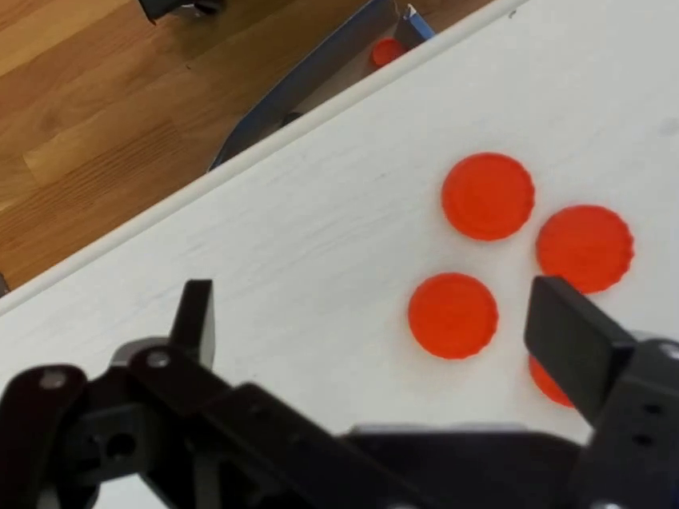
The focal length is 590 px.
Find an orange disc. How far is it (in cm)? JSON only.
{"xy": [585, 240], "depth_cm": 20.8}
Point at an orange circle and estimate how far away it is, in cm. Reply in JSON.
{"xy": [450, 312], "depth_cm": 21.5}
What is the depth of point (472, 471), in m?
0.087
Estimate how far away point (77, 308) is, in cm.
23.2
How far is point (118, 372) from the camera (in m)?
0.116
